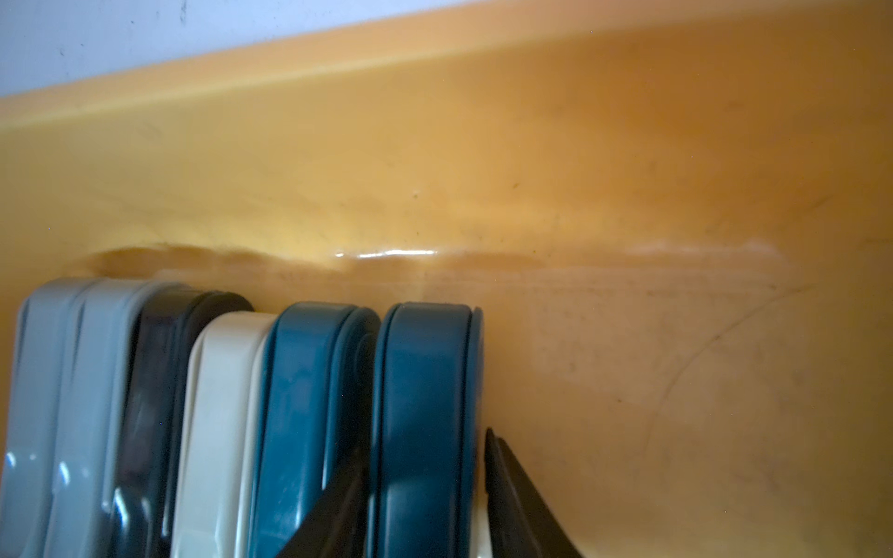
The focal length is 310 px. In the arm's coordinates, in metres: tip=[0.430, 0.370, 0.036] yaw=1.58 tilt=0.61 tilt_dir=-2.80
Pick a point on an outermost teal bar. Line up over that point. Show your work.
Outermost teal bar: at (424, 410)
Going straight down, the gripper lands at: (438, 456)
Offset right in the picture ~ 0.000 m
Offset up in the picture ~ 0.017 m
Picture right, in the arm's axes = (cos(yaw), sin(yaw)) = (cos(1.58), sin(1.58)) = (-0.009, 1.000)
Picture up, in the arm's axes = (-sin(yaw), cos(yaw)) = (-1.000, -0.009)
Move = offset right * picture right + offset up * picture up = 0.000 * (-0.009, 1.000) + 0.017 * (-1.000, -0.009) = (-0.017, 0.000) m
New position = tip + move = (0.430, 0.370) + (-0.017, 0.000) = (0.413, 0.370) m
Length of the move = sqrt((-0.017)**2 + 0.000**2) = 0.017 m
Lined up already (within 0.02 m)? 0.017 < 0.02, so yes
